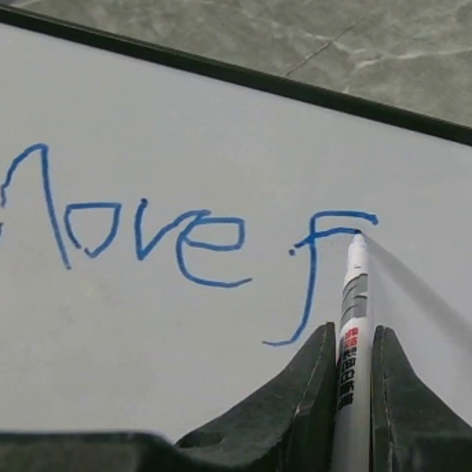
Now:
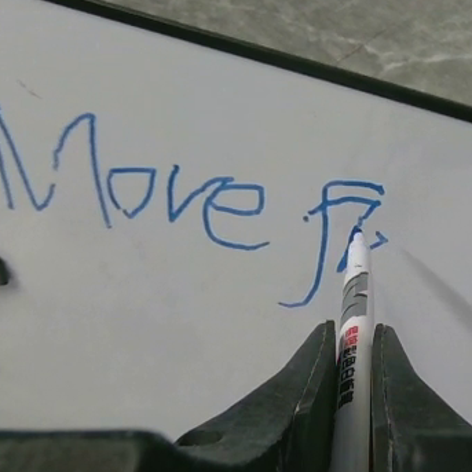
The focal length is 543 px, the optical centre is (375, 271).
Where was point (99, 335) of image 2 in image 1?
[64, 382]
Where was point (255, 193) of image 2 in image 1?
[234, 226]
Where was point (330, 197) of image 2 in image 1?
[319, 229]
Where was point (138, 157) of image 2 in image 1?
[99, 191]
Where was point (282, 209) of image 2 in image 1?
[265, 243]
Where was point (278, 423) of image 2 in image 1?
on the gripper
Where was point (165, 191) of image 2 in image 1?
[132, 228]
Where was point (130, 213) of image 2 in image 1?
[92, 253]
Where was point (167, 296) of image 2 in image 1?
[139, 339]
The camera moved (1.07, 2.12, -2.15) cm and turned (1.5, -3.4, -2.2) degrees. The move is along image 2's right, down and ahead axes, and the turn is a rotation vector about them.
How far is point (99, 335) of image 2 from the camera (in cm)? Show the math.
Same point in image 1: (64, 382)
Lens distortion: small
Without the rotation = (64, 382) rotated by (-1.5, 3.4, 2.2) degrees = (100, 382)
Disparity in y = 382 − 335 = 47 px
Pixels from centre = 382 − 271 = 111 px
Depth = (focal length × move down − pixels from centre × move ahead) / disparity = (543 × 2.12 − 111 × (-2.15)) / 47 = (1151.16 − (-238.65)) / 47 = 1389.81 / 47 = 29.6 cm
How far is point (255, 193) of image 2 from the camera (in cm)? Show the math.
Same point in image 1: (234, 226)
Lens distortion: small
Without the rotation = (234, 226) rotated by (-1.5, 3.4, 2.2) degrees = (270, 236)
Disparity in y = 236 − 193 = 43 px
Pixels from centre = 236 − 271 = -35 px
Depth = (focal length × move down − pixels from centre × move ahead) / disparity = (543 × 2.12 − (-35) × (-2.15)) / 43 = (1151.16 − 75.25) / 43 = 1075.91 / 43 = 25.0 cm
